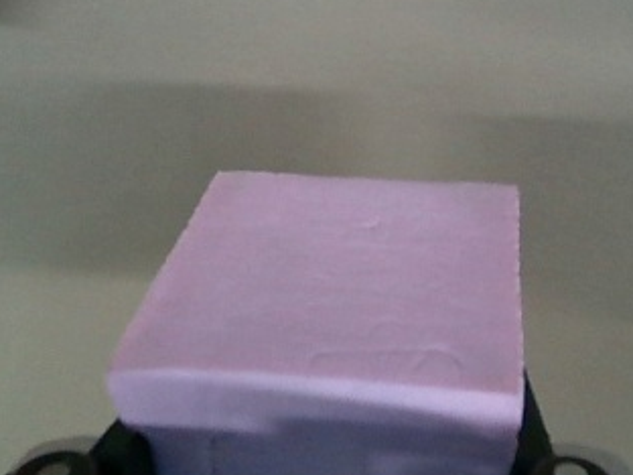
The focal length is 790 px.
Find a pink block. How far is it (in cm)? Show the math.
Pixel: (319, 364)
Edge pixels: (108, 384), (522, 392)
Apparent size = √((522 − 108)² + (392 − 384)²) = 414 px
Physical size ≈ 6.2 cm
Depth = focal length × physical size ÷ apparent size = 790 × 6.2 ÷ 414 = 11.8 cm
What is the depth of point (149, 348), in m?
0.122
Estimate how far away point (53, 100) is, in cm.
26.5
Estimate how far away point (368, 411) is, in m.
0.114
